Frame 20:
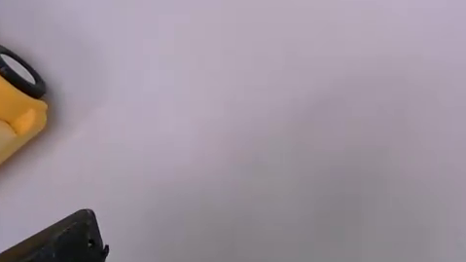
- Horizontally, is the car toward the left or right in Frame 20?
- left
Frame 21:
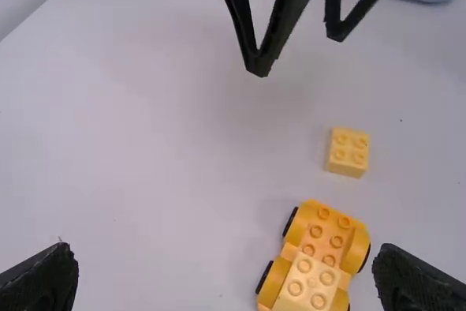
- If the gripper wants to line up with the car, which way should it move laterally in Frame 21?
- right
